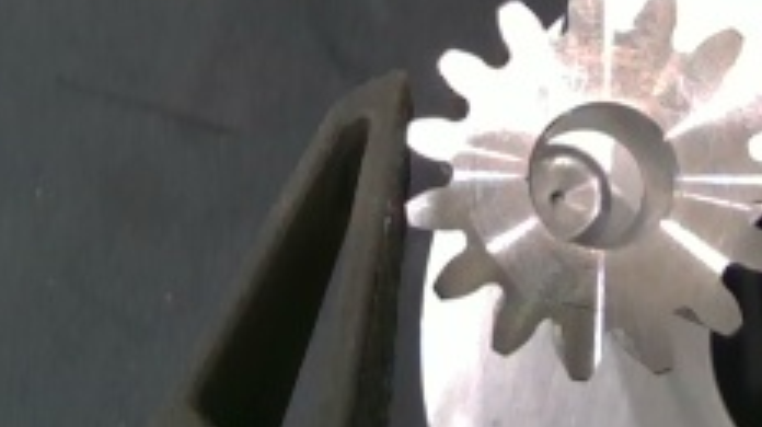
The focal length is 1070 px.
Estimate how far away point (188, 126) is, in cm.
17.0
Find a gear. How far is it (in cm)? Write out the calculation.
Position in the image: (609, 192)
Edge pixels: (416, 199), (756, 160)
Apparent span = √((756 − 416)² + (199 − 160)²) = 342 px
True span ≈ 3.6 cm
Depth = focal length × true span ÷ apparent span = 1070 × 3.6 ÷ 342 = 11.3 cm
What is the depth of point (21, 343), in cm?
16.6
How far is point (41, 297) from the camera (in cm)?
16.7
